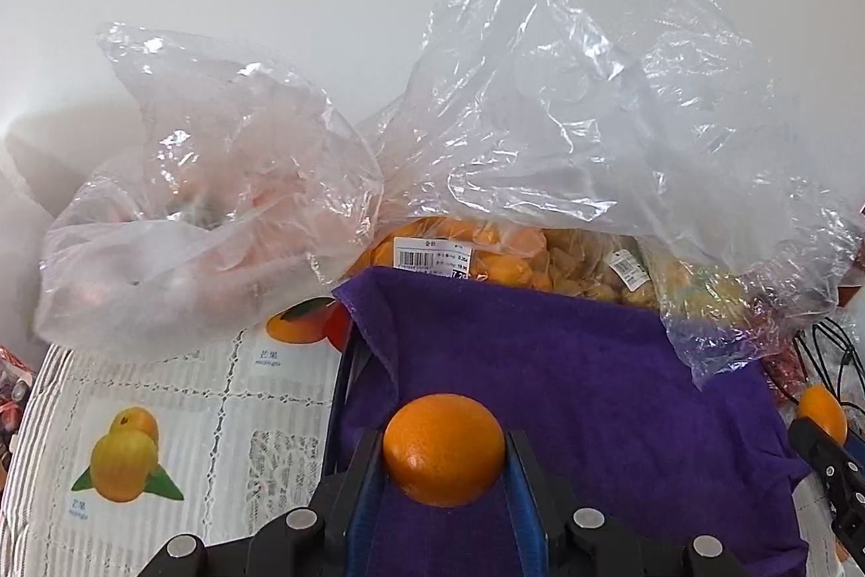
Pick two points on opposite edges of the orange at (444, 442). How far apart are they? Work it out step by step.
True size ≈ 3.4 cm
Opposite edges: (444, 394), (444, 507)
Apparent size = 507 − 394 = 113 px
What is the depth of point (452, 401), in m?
0.12
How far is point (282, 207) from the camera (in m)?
0.16
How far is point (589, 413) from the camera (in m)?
0.26
